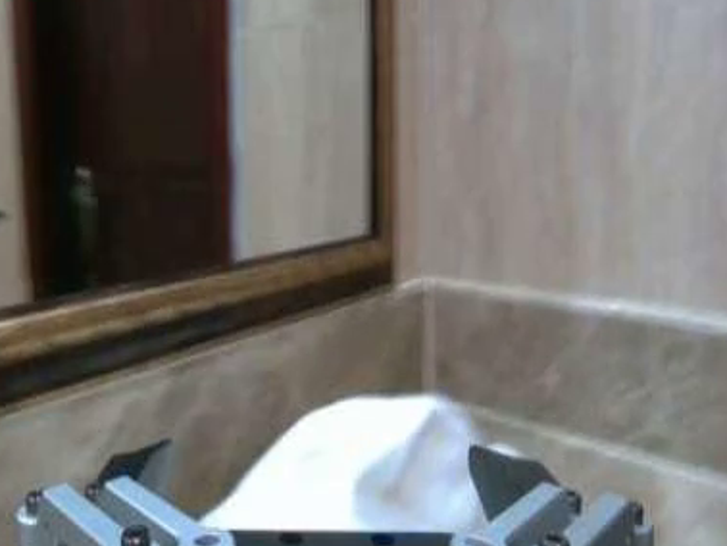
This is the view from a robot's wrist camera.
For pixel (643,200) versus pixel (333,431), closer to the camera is pixel (333,431).
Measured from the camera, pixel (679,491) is 65 cm away.
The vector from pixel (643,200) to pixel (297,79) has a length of 48 cm.
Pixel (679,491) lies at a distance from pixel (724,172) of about 24 cm.
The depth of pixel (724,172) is 65 cm.
